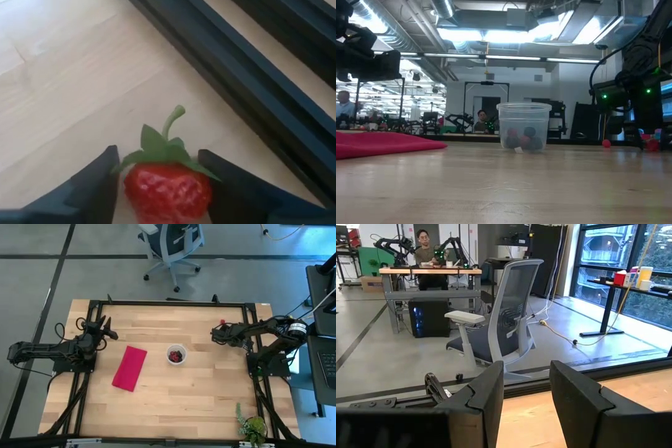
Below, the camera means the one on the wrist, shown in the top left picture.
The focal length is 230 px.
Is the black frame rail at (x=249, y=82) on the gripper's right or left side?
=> right
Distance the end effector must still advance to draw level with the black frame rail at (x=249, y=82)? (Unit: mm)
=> 17 mm
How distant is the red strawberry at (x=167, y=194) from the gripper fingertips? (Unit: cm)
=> 2.6 cm
